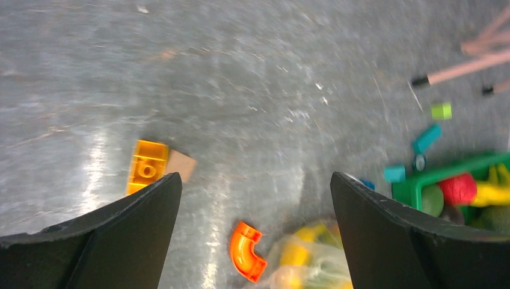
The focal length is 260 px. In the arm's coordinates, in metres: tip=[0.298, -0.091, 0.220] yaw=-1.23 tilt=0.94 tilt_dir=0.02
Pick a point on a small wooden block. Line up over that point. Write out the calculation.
Small wooden block: pixel (181, 164)
Spot straight below the gripper: (194, 158)
Gap right in the image ≈ -0.020 m
Gap up in the image ≈ -0.005 m
Image right, in the arm's axes = (cos(yaw), sin(yaw)) = (cos(-1.23), sin(-1.23)) = (0.334, -0.942)
Image up, in the arm's axes = (-sin(yaw), cos(yaw)) = (0.942, 0.334)
Move = gap right * image right + gap up * image up = -0.020 * (0.334, -0.942) + (-0.005) * (0.942, 0.334) = (-0.011, 0.017) m
Goal = tip + move = (0.298, -0.091) + (-0.011, 0.017) = (0.287, -0.074) m
Length of the move = sqrt((-0.011)^2 + 0.017^2) = 0.02025 m
Lined up already (within 0.02 m)? 0.02025 >= 0.02, so no
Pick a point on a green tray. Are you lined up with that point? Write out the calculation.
Green tray: pixel (406, 189)
Spot straight below the gripper: (194, 158)
Gap right in the image ≈ 0.363 m
Gap up in the image ≈ -0.064 m
Image right, in the arm's axes = (cos(yaw), sin(yaw)) = (cos(-1.23), sin(-1.23)) = (0.334, -0.942)
Image up, in the arm's axes = (-sin(yaw), cos(yaw)) = (0.942, 0.334)
Move = gap right * image right + gap up * image up = 0.363 * (0.334, -0.942) + (-0.064) * (0.942, 0.334) = (0.061, -0.363) m
Goal = tip + move = (0.298, -0.091) + (0.061, -0.363) = (0.359, -0.454) m
Length of the move = sqrt(0.061^2 + (-0.363)^2) = 0.368 m
Lined up (within 0.02 m)? 0.368 >= 0.02, so no
